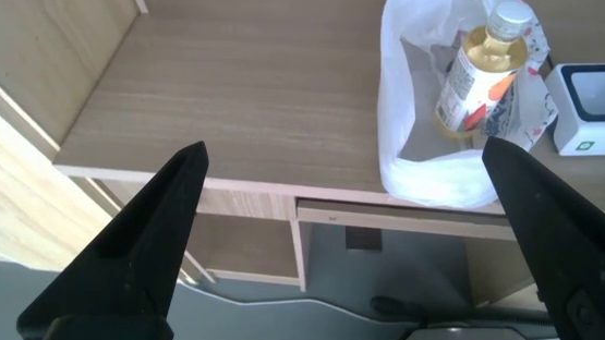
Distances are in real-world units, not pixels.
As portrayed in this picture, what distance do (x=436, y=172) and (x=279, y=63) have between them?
0.308 m

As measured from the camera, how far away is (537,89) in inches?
16.70

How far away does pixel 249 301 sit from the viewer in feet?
3.383

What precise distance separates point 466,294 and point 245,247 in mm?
641

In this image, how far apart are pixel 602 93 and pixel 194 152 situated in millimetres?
533

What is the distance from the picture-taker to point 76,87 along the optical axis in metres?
0.500

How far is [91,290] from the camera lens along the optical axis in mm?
74

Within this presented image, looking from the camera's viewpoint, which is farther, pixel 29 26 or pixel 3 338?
pixel 3 338

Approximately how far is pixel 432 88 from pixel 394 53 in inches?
5.94

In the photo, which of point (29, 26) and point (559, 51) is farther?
point (559, 51)

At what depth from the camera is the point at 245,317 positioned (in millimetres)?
1008

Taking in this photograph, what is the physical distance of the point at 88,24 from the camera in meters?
0.511

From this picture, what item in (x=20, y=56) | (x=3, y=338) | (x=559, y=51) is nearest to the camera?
(x=20, y=56)

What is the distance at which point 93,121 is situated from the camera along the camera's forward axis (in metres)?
0.494

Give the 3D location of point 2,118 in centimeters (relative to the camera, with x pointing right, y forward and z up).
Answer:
(-33.5, 40.6, 5.8)

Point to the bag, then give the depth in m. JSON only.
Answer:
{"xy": [420, 171], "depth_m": 0.353}

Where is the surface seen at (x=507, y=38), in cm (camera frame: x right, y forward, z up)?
(20.6, 35.4, 13.2)

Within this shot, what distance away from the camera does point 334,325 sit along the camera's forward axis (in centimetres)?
99.1
